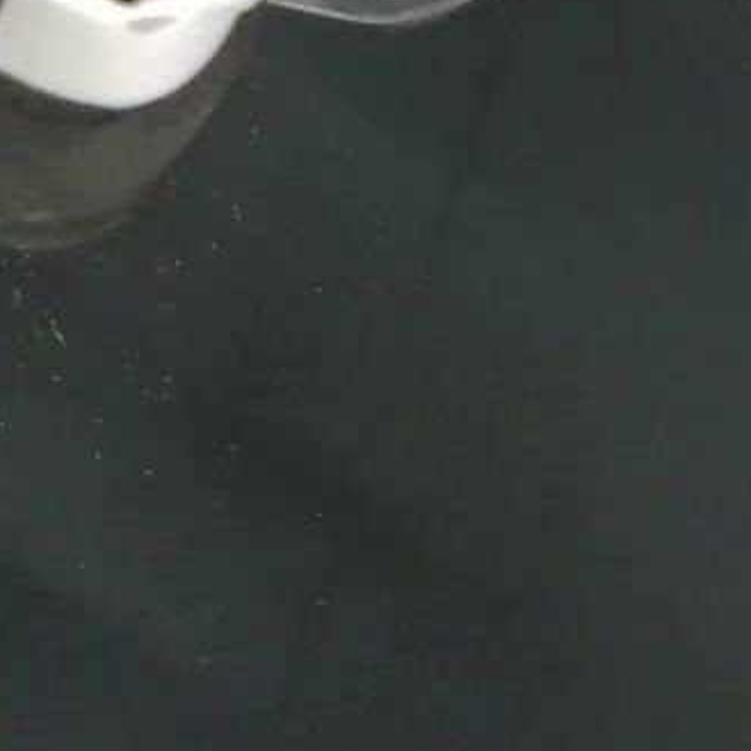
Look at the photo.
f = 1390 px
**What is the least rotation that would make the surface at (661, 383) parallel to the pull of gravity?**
around 90°

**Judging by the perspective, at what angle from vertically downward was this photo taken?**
around 45°

